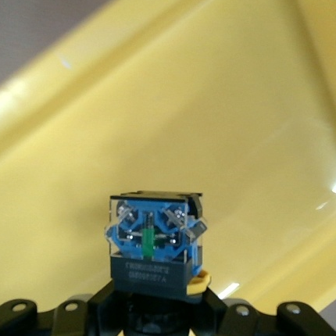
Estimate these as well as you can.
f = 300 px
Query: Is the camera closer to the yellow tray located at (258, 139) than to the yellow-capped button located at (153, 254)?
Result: no
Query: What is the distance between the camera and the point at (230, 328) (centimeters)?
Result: 9.7 cm
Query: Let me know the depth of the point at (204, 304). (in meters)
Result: 0.118 m
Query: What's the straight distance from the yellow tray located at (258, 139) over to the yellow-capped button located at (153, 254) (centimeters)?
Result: 12.2 cm
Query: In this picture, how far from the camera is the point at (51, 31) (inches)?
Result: 6.1 in
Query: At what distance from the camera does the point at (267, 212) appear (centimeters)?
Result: 22.6 cm
